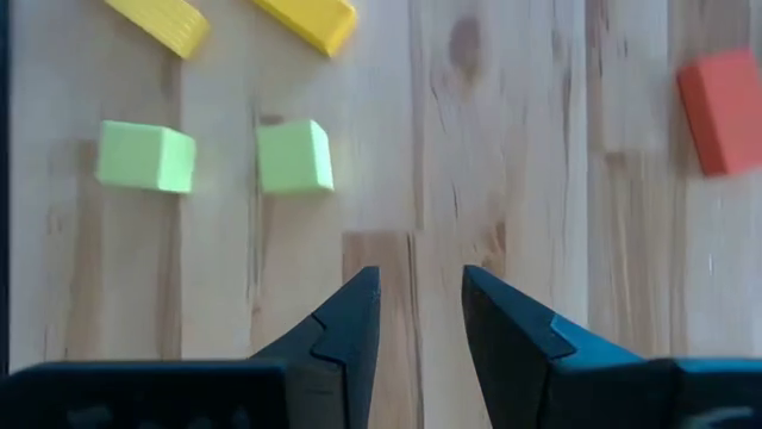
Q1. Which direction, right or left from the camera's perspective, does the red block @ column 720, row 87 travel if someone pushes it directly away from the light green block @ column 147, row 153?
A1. Right

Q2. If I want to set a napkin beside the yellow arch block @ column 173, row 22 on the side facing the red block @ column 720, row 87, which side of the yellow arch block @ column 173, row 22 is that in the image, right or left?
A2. Right

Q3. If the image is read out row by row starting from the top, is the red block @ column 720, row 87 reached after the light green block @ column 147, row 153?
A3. No

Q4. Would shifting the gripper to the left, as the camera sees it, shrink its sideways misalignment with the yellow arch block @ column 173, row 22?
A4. Yes

